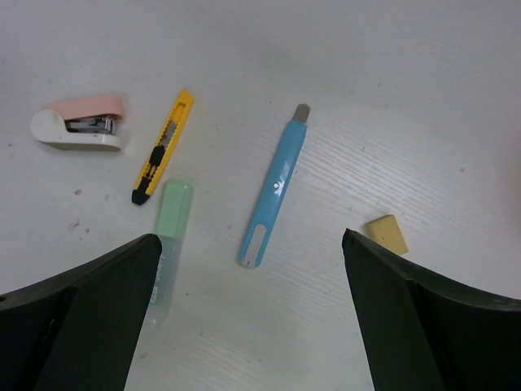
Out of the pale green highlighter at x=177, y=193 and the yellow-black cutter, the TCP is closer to the pale green highlighter.
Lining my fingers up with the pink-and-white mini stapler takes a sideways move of 13.8cm left.
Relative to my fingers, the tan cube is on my right.
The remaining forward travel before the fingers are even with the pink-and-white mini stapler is 12.3cm.
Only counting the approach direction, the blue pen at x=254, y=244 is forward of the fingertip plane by 5.3cm.
